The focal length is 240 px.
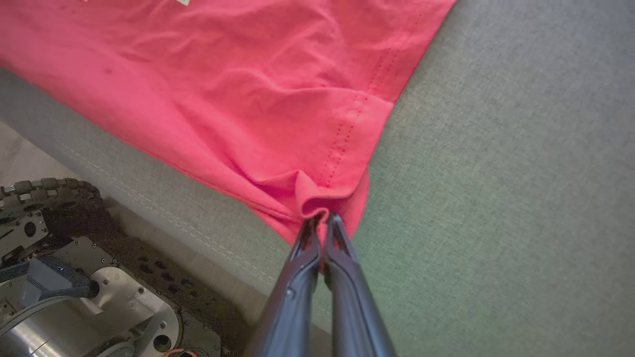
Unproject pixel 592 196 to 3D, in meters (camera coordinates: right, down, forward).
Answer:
(0.154, -0.001, 0.130)

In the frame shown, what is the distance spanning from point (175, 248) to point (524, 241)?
241mm

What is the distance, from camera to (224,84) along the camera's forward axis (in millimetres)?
154

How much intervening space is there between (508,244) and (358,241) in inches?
3.34

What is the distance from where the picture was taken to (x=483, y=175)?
13.9 cm

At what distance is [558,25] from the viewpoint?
5.37 inches

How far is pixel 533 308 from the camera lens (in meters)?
0.133

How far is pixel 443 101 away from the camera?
14.2 cm

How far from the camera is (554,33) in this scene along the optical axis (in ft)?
0.447

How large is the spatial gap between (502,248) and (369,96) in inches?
4.55

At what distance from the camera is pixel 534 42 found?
5.41 inches

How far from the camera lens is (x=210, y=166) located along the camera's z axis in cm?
14.5

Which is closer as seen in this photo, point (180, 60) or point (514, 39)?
point (514, 39)

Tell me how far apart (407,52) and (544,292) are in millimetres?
157

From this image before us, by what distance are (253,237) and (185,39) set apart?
5.52 inches

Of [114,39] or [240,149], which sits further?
[114,39]

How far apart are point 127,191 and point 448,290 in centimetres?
24.0

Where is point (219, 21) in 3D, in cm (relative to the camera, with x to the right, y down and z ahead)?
(-6.3, -11.3, 15.3)

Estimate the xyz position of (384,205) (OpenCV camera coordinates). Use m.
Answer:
(0.041, 0.004, 0.148)

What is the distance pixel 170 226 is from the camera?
185 millimetres
